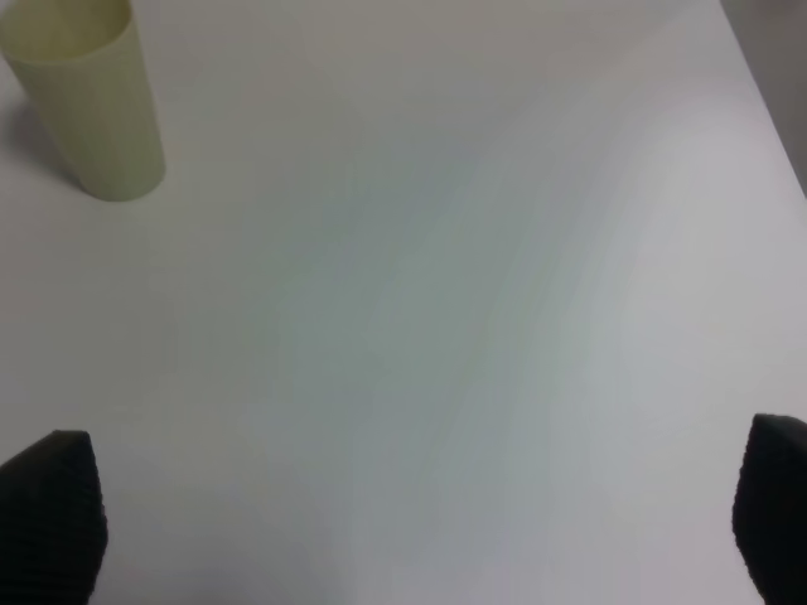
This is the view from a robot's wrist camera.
Robot self-check: advance 20 centimetres in gripper direction; still short of the tall pale yellow-green cup? (yes/no) yes
Which horizontal and vertical shift centers the end effector on the tall pale yellow-green cup? [centimeters] Slide 15.6 centimetres to the left and 1.3 centimetres up.
